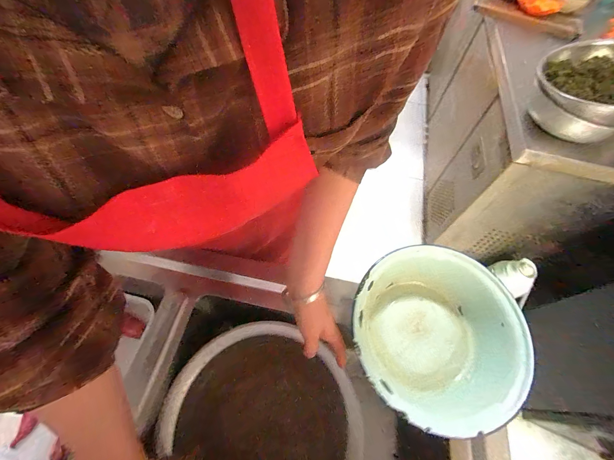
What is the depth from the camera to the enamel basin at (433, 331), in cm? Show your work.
Edges: (441, 246), (443, 438)
Actual size parallel to the image plane ≈ 27.4 cm
Size in the image = √((443 − 441)² + (438 − 246)²) = 192 px
Focal length ≈ 270 px
Distance from the camera = focal length × actual size / size in the image = 270 × 27.4 / 192 = 38.5 cm
